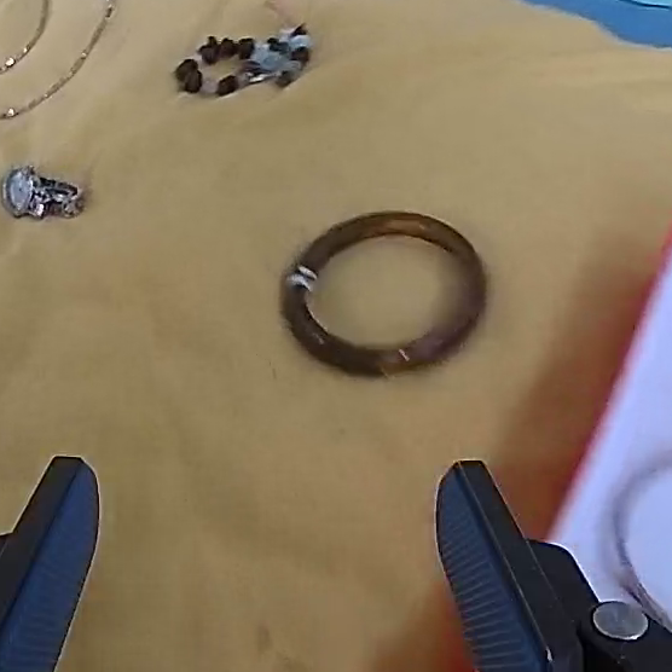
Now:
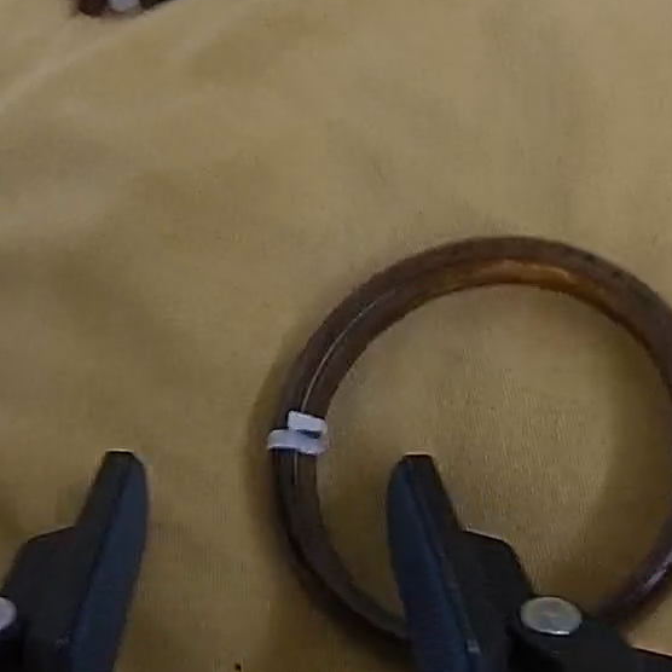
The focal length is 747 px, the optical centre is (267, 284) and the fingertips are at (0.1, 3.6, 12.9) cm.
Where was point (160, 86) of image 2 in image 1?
[227, 132]
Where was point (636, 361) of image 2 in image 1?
[448, 265]
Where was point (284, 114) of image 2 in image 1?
[295, 154]
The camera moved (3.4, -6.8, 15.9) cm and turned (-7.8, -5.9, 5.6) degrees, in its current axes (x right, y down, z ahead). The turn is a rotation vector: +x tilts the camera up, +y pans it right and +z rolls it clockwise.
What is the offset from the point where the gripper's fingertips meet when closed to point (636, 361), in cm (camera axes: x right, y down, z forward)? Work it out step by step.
Same point in image 1: (448, 265)
Lens distortion: large, but it has little effect on this depth
With the camera's turn undone = (448, 265) rotated by (7.8, 5.9, -5.6) degrees = (527, 138)
Parallax in y = 138 - 361 = -223 px
Pixels from centre = 138 - 284 = -146 px
Depth = (focal length * move down - pixels from centre * move ahead) / parallax = (747 * (-6.8) - (-146) * 15.9) / (-223) = (-5079.6 - (-2321.4)) / (-223) = -2758.2 / (-223) = 12.4 cm
Right of the camera ~ 6.7 cm
Down from the camera ~ 1.4 cm
Offset = (right, down, depth) - fingertips = (6.7, 1.4, 12.4) - (0.1, 3.6, 12.9) = (6.6, -2.2, -0.5) cm
Between the fingers? no
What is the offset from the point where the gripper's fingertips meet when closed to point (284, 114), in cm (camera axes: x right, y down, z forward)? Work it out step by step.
Same point in image 1: (295, 154)
Lens distortion: small
With the camera's turn undone = (295, 154) rotated by (7.8, 5.9, -5.6) degrees = (356, 38)
Parallax in y = 38 - 114 = -76 px
Pixels from centre = 38 - 284 = -246 px
Depth = (focal length * move down - pixels from centre * move ahead) / parallax = (747 * (-6.8) - (-246) * 15.9) / (-76) = (-5079.6 - (-3911.4)) / (-76) = -1168.2 / (-76) = 15.4 cm
Right of the camera = (x - centre x) * depth / focal length = (284 - 267) * 15.4 / 747 = 0.4 cm
Down from the camera = (y - centre y) * depth / focal length = (114 - 284) * 15.4 / 747 = -3.5 cm
Offset = (right, down, depth) - fingertips = (0.4, -3.5, 15.4) - (0.1, 3.6, 12.9) = (0.3, -7.1, 2.5) cm
Between the fingers? no
